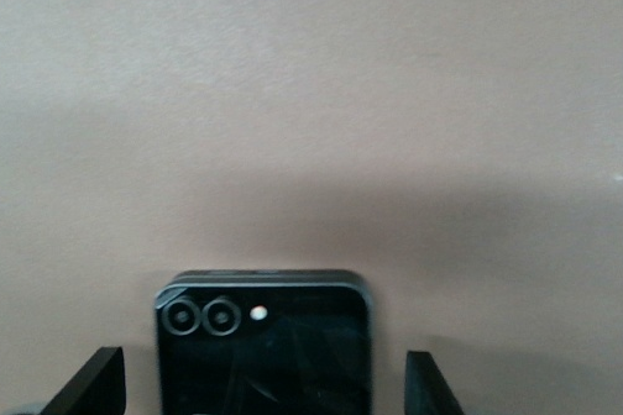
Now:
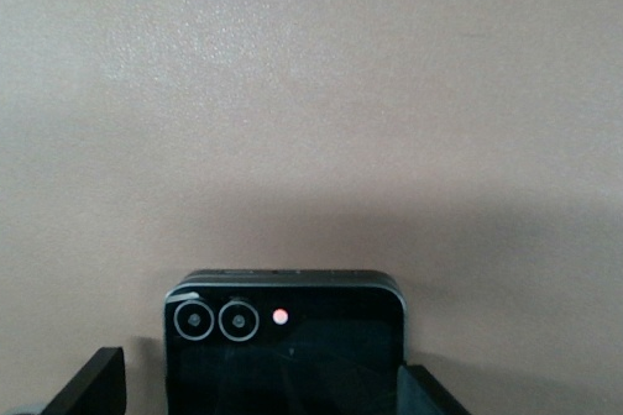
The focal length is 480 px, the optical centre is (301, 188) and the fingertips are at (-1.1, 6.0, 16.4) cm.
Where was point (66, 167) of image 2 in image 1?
[65, 162]
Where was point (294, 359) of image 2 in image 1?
[272, 351]
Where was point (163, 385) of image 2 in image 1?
[158, 375]
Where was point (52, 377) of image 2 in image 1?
[53, 374]
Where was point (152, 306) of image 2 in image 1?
[146, 302]
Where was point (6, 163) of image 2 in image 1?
[6, 160]
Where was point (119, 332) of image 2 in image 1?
[116, 327]
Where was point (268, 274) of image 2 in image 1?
[248, 275]
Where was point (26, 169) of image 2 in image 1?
[25, 165]
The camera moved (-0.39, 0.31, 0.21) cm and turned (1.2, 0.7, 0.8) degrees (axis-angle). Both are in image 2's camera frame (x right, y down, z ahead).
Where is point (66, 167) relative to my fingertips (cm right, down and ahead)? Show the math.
Match in image 1: (65, 162)
Lens distortion: small
Corrected for the turn = (65, 162) rotated by (-1.2, -0.7, -0.8) degrees = (58, 175)
Parallax in x = 58 - 66 = -8 px, too small to triangulate
Depth by eye: about 15.4 cm
Right of the camera = (x - centre x) * depth / focal length = (66 - 301) * 15.4 / 480 = -7.5 cm
Down from the camera = (y - centre y) * depth / focal length = (167 - 188) * 15.4 / 480 = -0.7 cm
From the fingertips = (right, down, depth) - fingertips = (-7.5, -0.7, 15.4) - (-1.1, 6.0, 16.4) = (-6.4, -6.7, -1.0) cm
Would closing now pinch that exact spot? no
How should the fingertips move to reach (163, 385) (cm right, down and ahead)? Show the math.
Match in image 1: (158, 375)
Lens distortion: small
Corrected for the turn = (158, 375) rotated by (-1.2, -0.7, -0.8) degrees = (153, 389)
Parallax in x = 153 - 163 = -10 px
Pixels from centre = 153 - 301 = -148 px
Depth = (focal length * move right - pixels from centre * move ahead) / parallax = (480 * (-0.39) - (-148) * 0.21) / (-10) = (-187.2 - (-31.08)) / (-10) = -156.12 / (-10) = 15.6 cm
Right of the camera = (x - centre x) * depth / focal length = (163 - 301) * 15.6 / 480 = -4.5 cm
Down from the camera = (y - centre y) * depth / focal length = (385 - 188) * 15.6 / 480 = 6.4 cm
From the fingertips = (right, down, depth) - fingertips = (-4.5, 6.4, 15.6) - (-1.1, 6.0, 16.4) = (-3.4, 0.4, -0.8) cm
Would closing now pinch that exact spot? maybe
